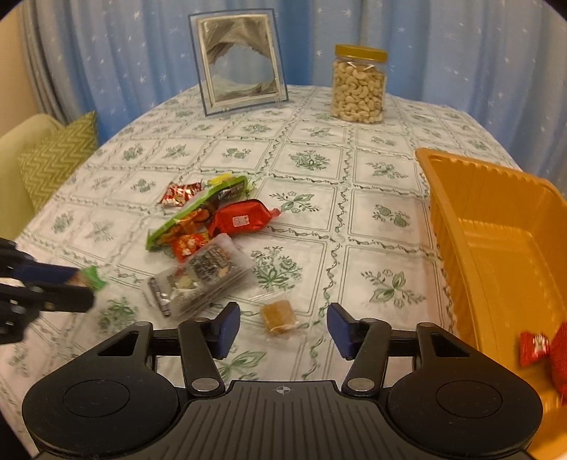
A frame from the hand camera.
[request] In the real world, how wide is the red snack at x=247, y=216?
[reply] roughly 2.6 cm
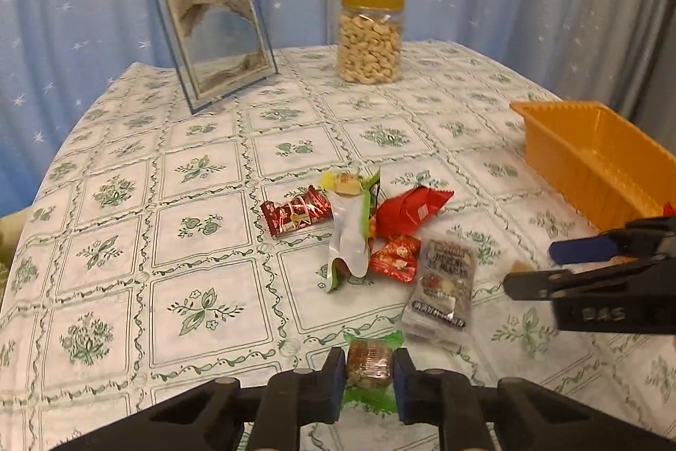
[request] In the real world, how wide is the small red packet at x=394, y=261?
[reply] roughly 2.6 cm
